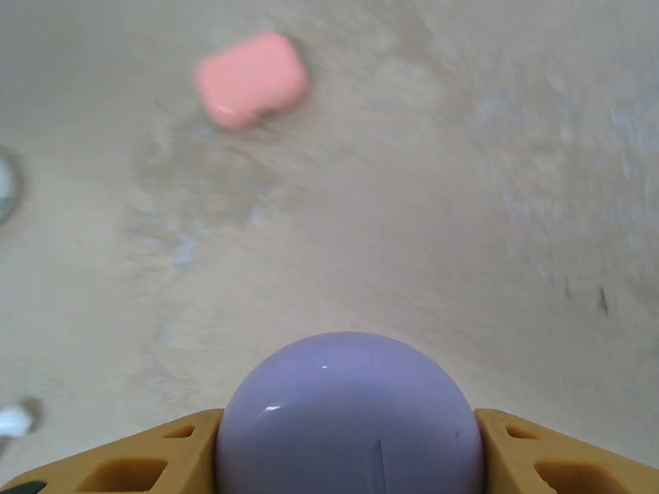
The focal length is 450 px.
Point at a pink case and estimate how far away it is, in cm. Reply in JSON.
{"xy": [253, 80], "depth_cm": 24.4}
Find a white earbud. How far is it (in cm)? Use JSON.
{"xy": [13, 422], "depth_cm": 21.6}
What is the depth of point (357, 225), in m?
0.240
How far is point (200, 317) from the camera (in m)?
0.234
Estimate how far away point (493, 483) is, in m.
0.075
